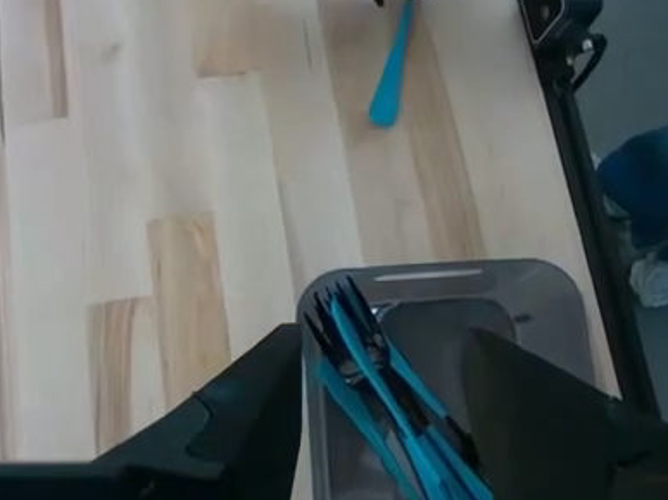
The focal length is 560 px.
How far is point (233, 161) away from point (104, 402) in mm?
170

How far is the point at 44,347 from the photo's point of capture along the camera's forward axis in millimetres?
342

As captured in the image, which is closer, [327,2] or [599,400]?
[599,400]

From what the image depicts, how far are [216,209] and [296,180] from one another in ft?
0.179

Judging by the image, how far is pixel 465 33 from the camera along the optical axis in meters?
0.386

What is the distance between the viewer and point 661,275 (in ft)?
3.413

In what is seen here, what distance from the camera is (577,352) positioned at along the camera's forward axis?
1.113ft

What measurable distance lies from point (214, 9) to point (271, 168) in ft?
0.407

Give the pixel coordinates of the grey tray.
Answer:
(534, 309)

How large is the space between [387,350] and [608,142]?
1.146 metres

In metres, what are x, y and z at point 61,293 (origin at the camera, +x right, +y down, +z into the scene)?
(-0.171, 0.028, 0.348)

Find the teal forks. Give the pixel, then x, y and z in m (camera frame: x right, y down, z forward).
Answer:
[378, 388], at (0.023, 0.071, 0.287)

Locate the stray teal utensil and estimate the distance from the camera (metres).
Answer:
[390, 62], 0.380 metres

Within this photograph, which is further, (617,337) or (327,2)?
(327,2)

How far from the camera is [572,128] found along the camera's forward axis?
0.372 m

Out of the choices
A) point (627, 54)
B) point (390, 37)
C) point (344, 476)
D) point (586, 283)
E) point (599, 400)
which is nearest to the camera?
point (599, 400)

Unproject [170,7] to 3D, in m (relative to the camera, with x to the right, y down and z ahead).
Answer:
(-0.115, -0.169, 0.388)

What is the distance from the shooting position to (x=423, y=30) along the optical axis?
1.269 ft

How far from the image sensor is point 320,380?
0.340 meters

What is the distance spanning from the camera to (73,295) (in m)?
0.348
